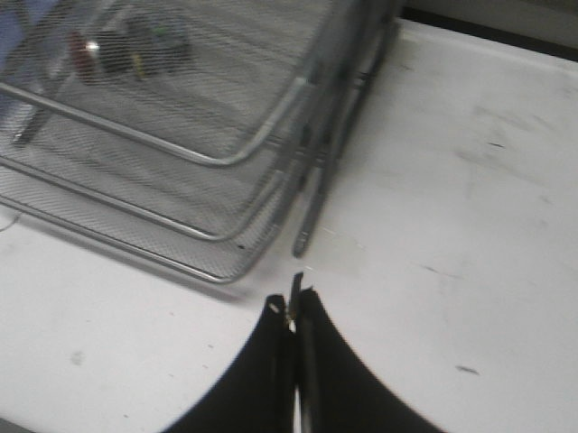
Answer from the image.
What depth does the camera see pixel (122,409) at?
(A) 60.9 centimetres
(B) 31.2 centimetres
(B)

What's the z-distance of pixel (286,367) from the camera?
(A) 3.7 centimetres
(B) 8.2 centimetres
(B)

Depth-wise, which is further back, pixel (576,145) or pixel (491,420)?
(A) pixel (491,420)
(B) pixel (576,145)
(B)

